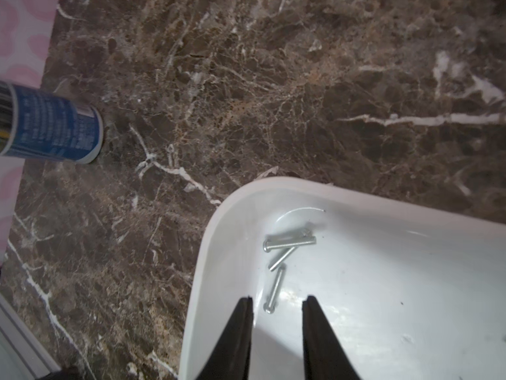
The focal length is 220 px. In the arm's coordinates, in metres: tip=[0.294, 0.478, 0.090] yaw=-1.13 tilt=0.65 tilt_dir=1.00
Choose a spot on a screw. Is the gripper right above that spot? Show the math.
Screw: at (270, 303)
Going straight down, the gripper lands at: (311, 266)
Offset right in the image ≈ -0.032 m
Offset up in the image ≈ -0.029 m
Image right, in the arm's axes = (cos(yaw), sin(yaw)) = (cos(-1.13), sin(-1.13)) = (0.427, -0.904)
Image up, in the arm's axes = (-sin(yaw), cos(yaw)) = (0.904, 0.427)
Move = offset right * image right + offset up * image up = -0.032 * (0.427, -0.904) + (-0.029) * (0.904, 0.427) = (-0.040, 0.017) m
Target = tip + move = (0.294, 0.478) + (-0.040, 0.017) = (0.254, 0.495) m
Length of the move = sqrt((-0.040)^2 + 0.017^2) = 0.043 m
Lined up (within 0.02 m)? 0.043 >= 0.02, so no
